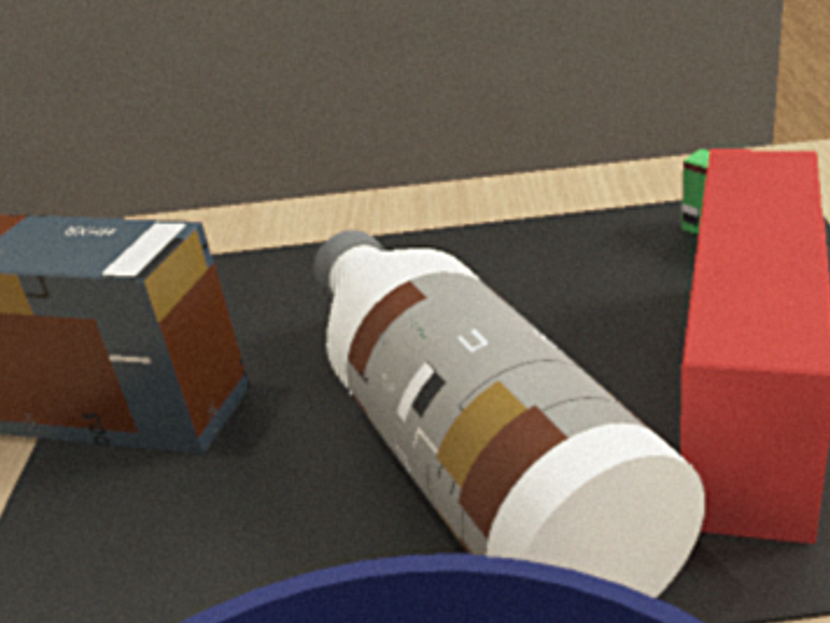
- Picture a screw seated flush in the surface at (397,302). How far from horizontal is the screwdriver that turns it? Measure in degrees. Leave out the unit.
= 69
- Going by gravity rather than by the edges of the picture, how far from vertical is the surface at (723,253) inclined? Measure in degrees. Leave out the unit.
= 90
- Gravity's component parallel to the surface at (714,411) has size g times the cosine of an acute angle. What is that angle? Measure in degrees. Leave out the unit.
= 0
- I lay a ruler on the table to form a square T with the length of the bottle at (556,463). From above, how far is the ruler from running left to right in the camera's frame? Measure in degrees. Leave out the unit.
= 20
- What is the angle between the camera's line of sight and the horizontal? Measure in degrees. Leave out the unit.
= 33
